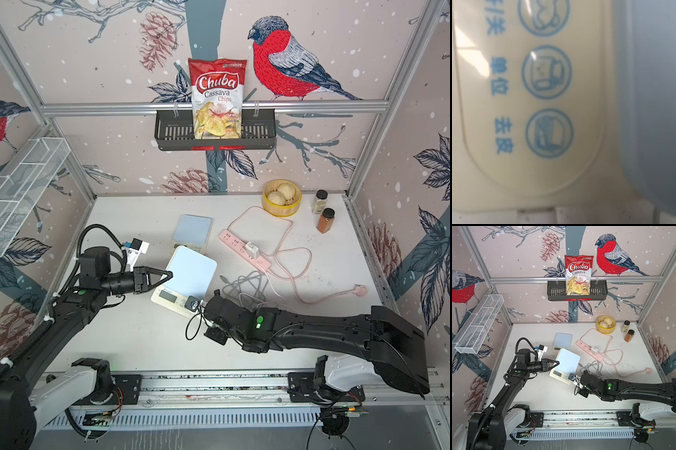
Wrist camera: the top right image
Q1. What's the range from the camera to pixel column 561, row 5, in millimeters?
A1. 68 mm

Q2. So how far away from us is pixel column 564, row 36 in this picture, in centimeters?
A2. 6.9 cm

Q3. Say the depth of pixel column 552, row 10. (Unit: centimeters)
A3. 6.8 cm

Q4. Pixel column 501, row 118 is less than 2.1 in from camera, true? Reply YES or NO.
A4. NO

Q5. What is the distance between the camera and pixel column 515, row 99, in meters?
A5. 0.067 m

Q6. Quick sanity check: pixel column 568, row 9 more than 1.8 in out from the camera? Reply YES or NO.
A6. YES

